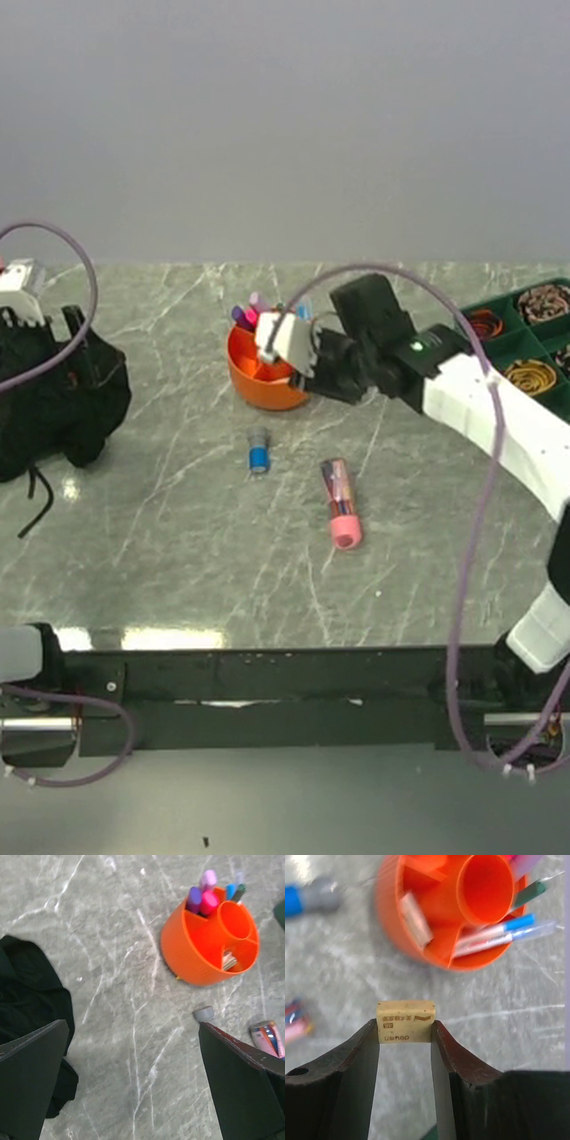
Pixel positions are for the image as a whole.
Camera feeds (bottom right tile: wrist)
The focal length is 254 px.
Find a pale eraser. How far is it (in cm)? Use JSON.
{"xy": [414, 919], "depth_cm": 25.7}
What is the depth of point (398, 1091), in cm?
36.7
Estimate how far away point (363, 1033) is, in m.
0.118
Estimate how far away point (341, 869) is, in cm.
27.2
